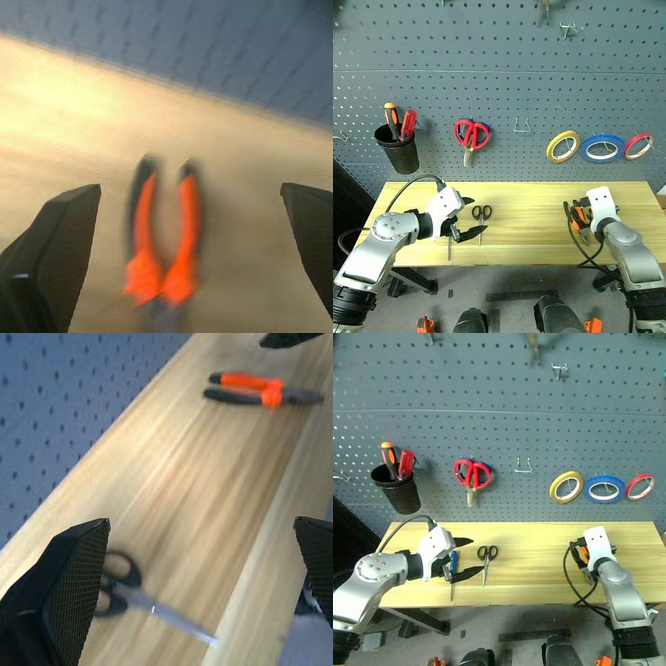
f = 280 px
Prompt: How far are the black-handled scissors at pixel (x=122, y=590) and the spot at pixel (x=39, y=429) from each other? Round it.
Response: approximately 18 cm

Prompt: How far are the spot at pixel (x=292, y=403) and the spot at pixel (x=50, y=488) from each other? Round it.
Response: approximately 33 cm

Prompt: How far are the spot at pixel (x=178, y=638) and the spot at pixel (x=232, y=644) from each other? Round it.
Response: approximately 5 cm

